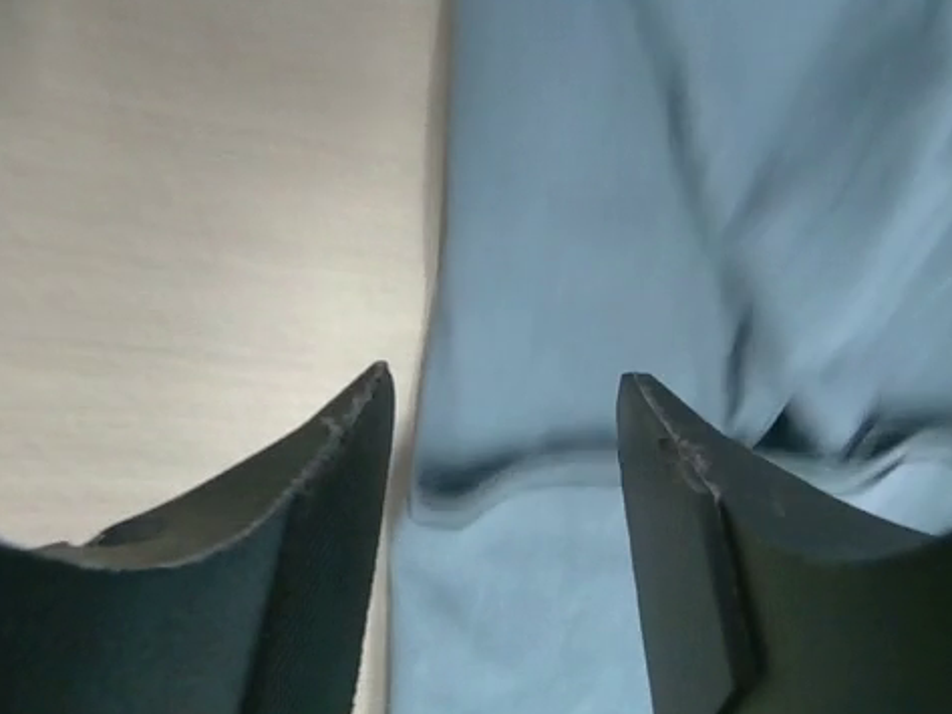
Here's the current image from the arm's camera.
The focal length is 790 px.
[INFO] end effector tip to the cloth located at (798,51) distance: 15.8 cm
